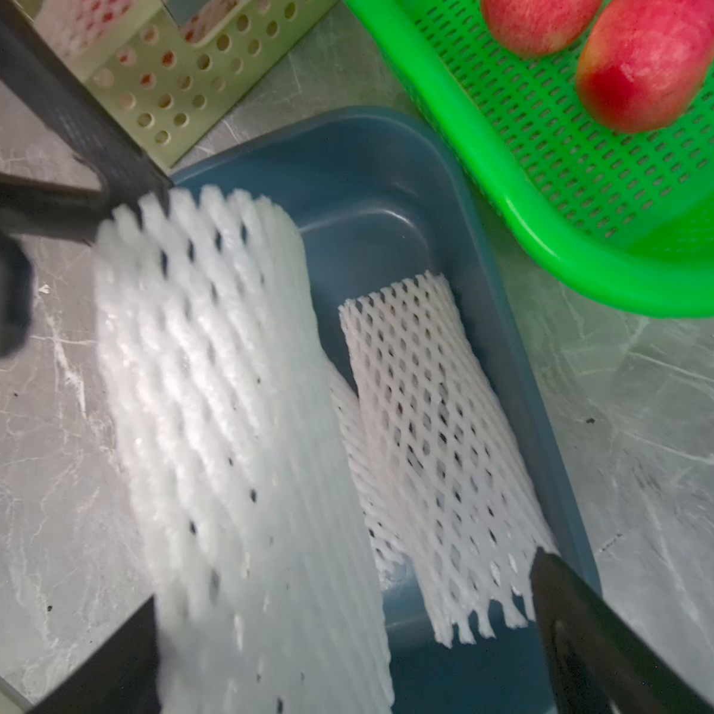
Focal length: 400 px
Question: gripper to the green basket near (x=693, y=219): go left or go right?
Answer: Right, no doubt.

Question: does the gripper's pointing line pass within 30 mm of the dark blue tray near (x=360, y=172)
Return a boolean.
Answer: false

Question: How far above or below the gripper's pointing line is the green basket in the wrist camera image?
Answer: That's 51 mm up, gripper frame.

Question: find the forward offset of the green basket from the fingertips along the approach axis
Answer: 151 mm from the fingertips.

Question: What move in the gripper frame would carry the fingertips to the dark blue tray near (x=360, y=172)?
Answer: The gripper should go 9 mm left, 71 mm up and 169 mm forward.

